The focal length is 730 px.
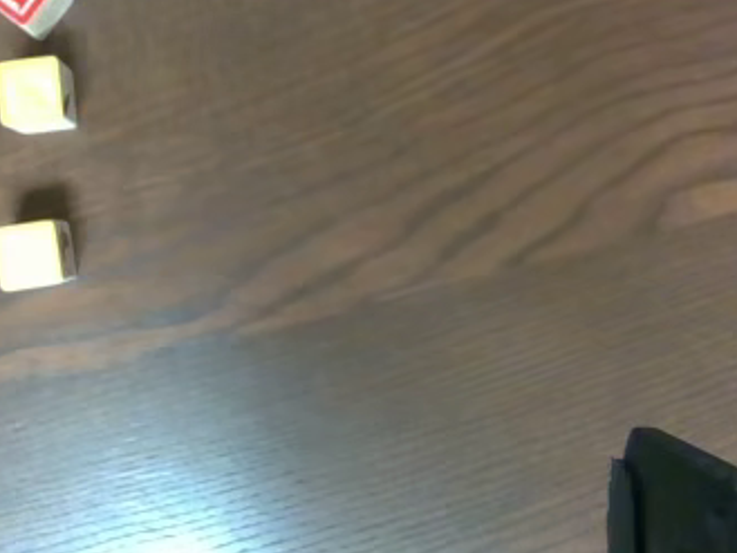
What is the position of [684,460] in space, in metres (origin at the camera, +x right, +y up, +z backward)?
(0.034, -0.020, -0.089)

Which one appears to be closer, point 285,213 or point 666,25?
point 285,213

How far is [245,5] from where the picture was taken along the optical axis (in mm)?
361

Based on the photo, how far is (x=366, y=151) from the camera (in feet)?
1.23

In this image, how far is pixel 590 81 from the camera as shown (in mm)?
391

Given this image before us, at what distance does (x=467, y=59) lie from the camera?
1.250 feet

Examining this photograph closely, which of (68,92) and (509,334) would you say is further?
(509,334)

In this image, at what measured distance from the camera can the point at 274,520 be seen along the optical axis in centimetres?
37.8

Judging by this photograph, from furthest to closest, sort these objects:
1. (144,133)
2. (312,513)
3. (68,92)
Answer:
(312,513) > (144,133) > (68,92)

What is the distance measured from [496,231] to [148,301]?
18.0cm

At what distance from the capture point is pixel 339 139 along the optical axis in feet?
1.22

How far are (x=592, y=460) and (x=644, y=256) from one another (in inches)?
4.21

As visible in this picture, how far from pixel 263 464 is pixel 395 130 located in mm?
184

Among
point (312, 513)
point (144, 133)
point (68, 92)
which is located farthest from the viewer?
point (312, 513)

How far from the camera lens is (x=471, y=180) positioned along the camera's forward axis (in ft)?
1.26

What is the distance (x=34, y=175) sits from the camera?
0.35 m

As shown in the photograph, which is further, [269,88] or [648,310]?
[648,310]

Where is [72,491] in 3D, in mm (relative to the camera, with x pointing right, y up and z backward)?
(-153, -113, -361)

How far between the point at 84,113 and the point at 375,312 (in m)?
0.18

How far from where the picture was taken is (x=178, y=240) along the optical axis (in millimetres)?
362

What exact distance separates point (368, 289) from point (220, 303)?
0.248ft

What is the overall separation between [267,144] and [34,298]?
0.14 meters

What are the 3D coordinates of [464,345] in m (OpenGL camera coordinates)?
(0.047, -0.035, -0.389)
